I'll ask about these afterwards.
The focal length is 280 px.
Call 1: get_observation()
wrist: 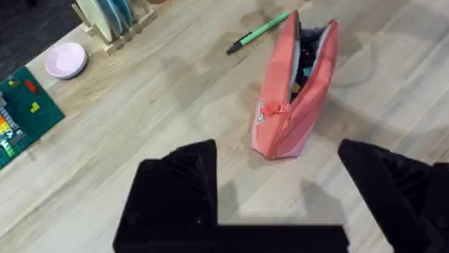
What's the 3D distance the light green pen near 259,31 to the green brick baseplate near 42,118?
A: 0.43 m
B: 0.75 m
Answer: A
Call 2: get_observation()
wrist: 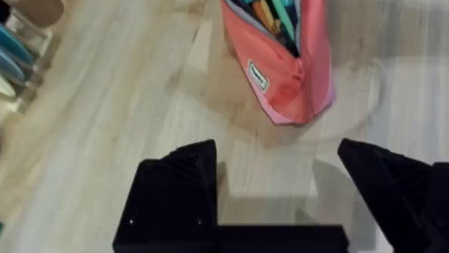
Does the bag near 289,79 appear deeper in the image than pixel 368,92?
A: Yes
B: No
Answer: B
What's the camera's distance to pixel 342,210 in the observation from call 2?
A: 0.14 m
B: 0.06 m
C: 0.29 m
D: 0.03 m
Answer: C
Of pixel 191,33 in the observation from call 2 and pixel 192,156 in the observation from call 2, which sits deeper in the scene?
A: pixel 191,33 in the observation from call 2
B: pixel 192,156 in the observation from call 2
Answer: A
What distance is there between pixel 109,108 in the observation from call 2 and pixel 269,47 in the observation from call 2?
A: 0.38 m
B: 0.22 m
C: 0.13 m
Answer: B
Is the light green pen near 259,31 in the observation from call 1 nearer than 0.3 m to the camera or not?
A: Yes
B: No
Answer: B
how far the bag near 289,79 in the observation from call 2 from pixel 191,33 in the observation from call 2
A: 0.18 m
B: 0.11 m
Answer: A
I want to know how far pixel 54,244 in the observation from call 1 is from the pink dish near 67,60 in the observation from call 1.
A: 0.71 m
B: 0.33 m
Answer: B
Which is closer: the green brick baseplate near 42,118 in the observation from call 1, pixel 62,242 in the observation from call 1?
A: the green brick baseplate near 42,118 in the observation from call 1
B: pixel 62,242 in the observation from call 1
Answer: B
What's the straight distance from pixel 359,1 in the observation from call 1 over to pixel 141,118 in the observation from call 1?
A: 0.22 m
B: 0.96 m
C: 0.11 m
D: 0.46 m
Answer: D
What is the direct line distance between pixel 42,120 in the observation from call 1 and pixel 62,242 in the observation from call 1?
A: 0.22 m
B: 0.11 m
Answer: A
